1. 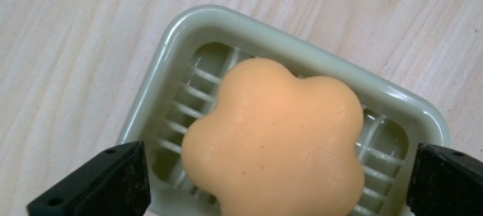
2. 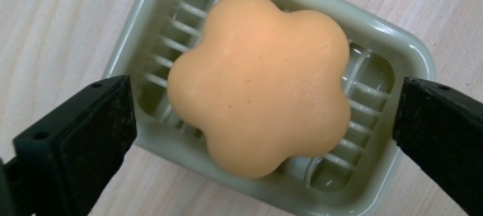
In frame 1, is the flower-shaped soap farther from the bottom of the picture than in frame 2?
no
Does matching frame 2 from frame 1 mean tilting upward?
no
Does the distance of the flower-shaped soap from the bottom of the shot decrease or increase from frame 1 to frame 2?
increase
